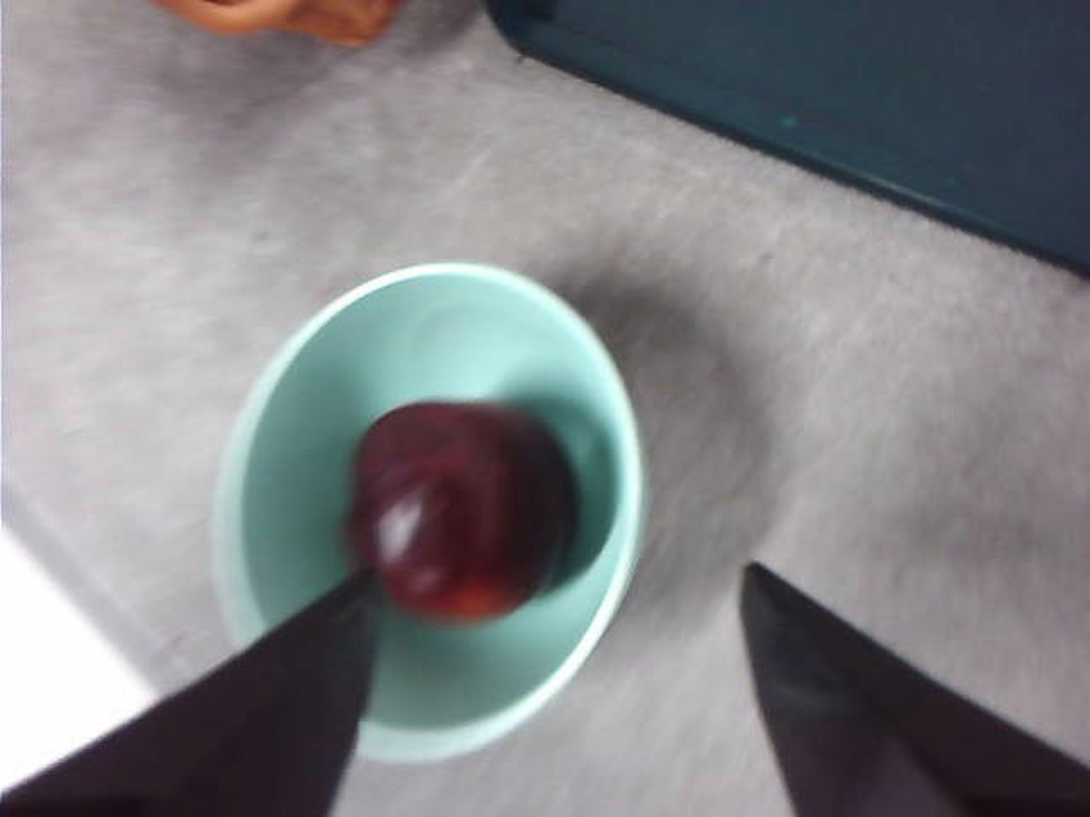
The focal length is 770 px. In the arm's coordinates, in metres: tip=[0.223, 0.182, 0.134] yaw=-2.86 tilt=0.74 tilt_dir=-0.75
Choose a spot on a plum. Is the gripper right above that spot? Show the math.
Plum: pixel (464, 497)
Going straight down, the gripper lands at: (717, 596)
Error right in the image ≈ -0.050 m
Error up in the image ≈ 0.023 m
Image right, in the arm's axes = (cos(yaw), sin(yaw)) = (cos(-2.86), sin(-2.86)) = (-0.961, -0.278)
Image up, in the arm's axes = (-sin(yaw), cos(yaw)) = (0.278, -0.961)
Move = error right · image right + error up · image up = -0.050 · (-0.961, -0.278) + 0.023 · (0.278, -0.961) = (0.054, -0.008) m
Goal = tip + move = (0.223, 0.182) + (0.054, -0.008) = (0.277, 0.174) m
Distance to move = √(0.054² + (-0.008)²) = 0.055 m
Lined up (within 0.02 m)? 0.055 ≥ 0.02, so no
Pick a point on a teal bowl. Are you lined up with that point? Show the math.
Teal bowl: pixel (433, 331)
Going straight down, the gripper lands at: (717, 596)
Error right in the image ≈ -0.068 m
Error up in the image ≈ 0.072 m
Image right, in the arm's axes = (cos(yaw), sin(yaw)) = (cos(-2.86), sin(-2.86)) = (-0.961, -0.278)
Image up, in the arm's axes = (-sin(yaw), cos(yaw)) = (0.278, -0.961)
Move = error right · image right + error up · image up = -0.068 · (-0.961, -0.278) + 0.072 · (0.278, -0.961) = (0.085, -0.050) m
Goal = tip + move = (0.223, 0.182) + (0.085, -0.050) = (0.308, 0.132) m
Distance to move = √(0.085² + (-0.050)²) = 0.099 m
Lined up (within 0.02 m)? 0.099 ≥ 0.02, so no
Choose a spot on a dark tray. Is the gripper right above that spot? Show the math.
Dark tray: pixel (944, 106)
Going straight down, the gripper lands at: (717, 596)
Error right in the image ≈ 0.069 m
Error up in the image ≈ 0.131 m
Image right, in the arm's axes = (cos(yaw), sin(yaw)) = (cos(-2.86), sin(-2.86)) = (-0.961, -0.278)
Image up, in the arm's axes = (-sin(yaw), cos(yaw)) = (0.278, -0.961)
Move = error right · image right + error up · image up = 0.069 · (-0.961, -0.278) + 0.131 · (0.278, -0.961) = (-0.030, -0.145) m
Goal = tip + move = (0.223, 0.182) + (-0.030, -0.145) = (0.193, 0.037) m
Distance to move = √((-0.030)² + (-0.145)²) = 0.148 m
Lined up (within 0.02 m)? 0.148 ≥ 0.02, so no
